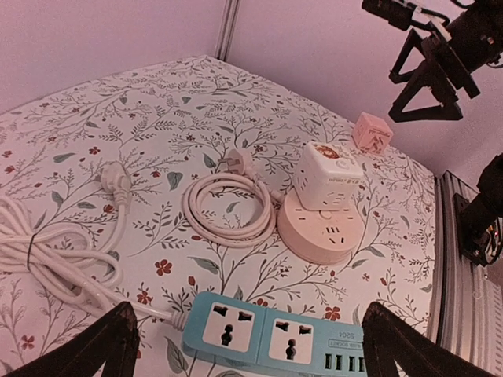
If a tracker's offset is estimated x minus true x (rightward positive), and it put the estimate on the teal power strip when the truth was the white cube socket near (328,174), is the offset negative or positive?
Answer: negative
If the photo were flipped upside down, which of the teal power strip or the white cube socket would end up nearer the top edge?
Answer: the teal power strip
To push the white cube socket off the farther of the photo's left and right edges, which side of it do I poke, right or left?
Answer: right
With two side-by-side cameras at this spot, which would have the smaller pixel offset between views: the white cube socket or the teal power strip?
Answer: the white cube socket
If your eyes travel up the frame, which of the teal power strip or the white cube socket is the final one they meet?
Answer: the white cube socket
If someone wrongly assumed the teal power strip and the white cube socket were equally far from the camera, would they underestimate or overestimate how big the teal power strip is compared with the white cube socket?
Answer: overestimate
